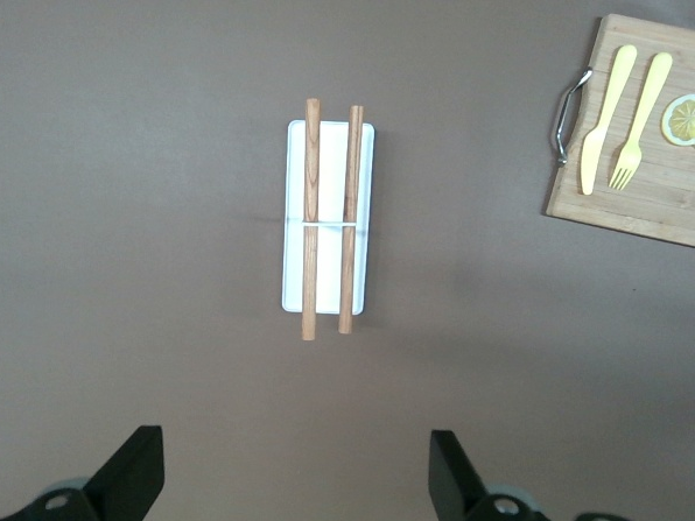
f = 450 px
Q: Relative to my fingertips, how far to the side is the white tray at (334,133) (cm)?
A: 2.0 cm to the right
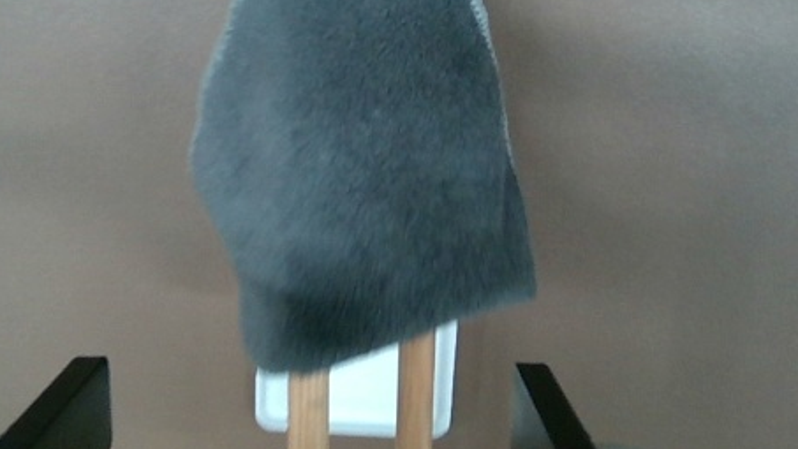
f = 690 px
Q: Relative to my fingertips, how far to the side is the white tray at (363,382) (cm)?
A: 1.4 cm to the right
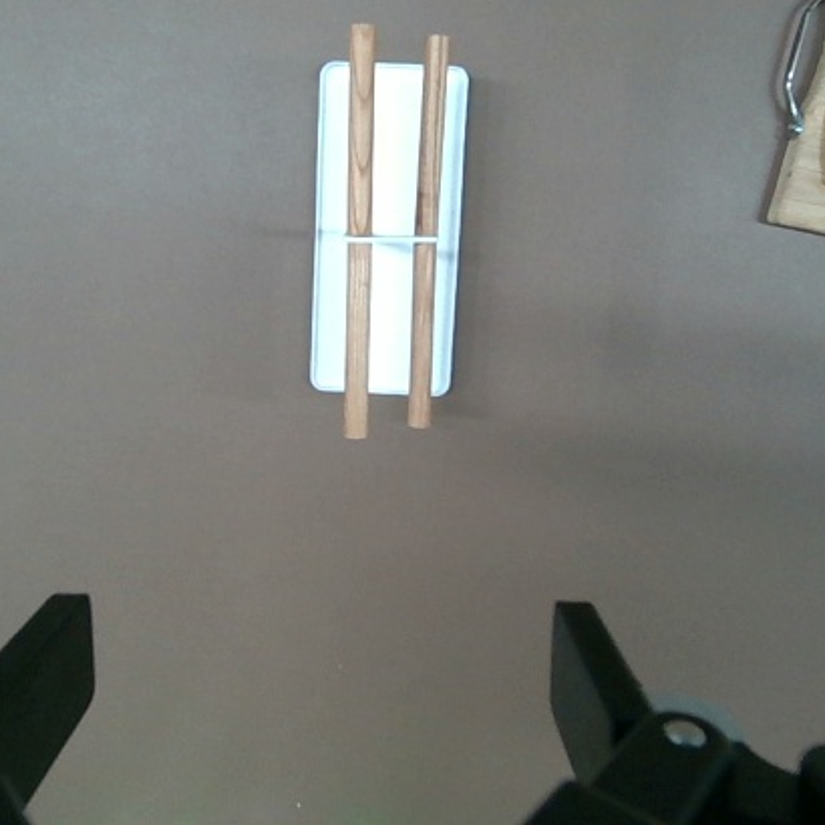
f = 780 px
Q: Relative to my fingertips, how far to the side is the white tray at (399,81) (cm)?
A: 2.8 cm to the right
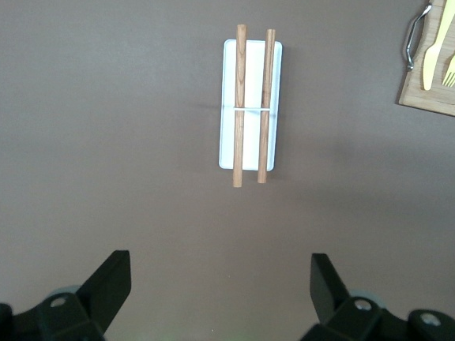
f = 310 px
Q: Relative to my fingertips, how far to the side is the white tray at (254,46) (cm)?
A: 3.5 cm to the right
